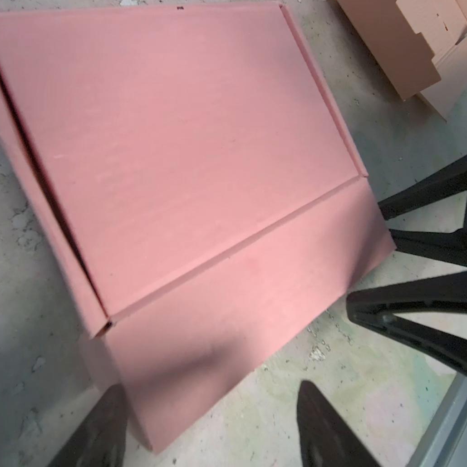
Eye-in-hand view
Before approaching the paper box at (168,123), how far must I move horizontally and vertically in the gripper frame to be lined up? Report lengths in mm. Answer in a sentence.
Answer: In the gripper's frame, pointing the fingers straight at the paper box at (168,123) calls for a shift of 15mm left and 65mm up.
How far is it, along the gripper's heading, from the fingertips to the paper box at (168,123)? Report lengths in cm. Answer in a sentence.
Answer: The along-axis distance from the fingertips to the paper box at (168,123) works out to 6.2cm.
